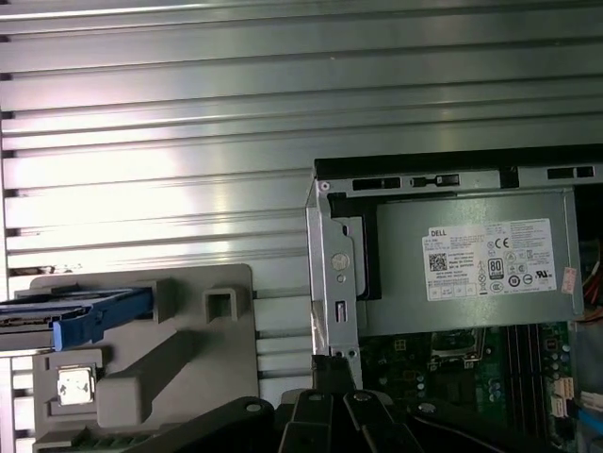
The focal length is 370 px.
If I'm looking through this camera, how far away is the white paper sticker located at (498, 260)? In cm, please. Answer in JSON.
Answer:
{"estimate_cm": 21.8}
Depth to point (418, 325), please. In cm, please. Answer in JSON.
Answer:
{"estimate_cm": 21.6}
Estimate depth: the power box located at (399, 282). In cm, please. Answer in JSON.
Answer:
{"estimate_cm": 21.6}
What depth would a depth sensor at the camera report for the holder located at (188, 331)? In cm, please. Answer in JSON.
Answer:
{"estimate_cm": 36.4}
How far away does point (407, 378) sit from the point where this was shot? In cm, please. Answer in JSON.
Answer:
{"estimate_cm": 35.2}
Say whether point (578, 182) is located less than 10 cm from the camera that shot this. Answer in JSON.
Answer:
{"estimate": false}
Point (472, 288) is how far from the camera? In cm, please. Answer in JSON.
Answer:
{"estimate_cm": 21.7}
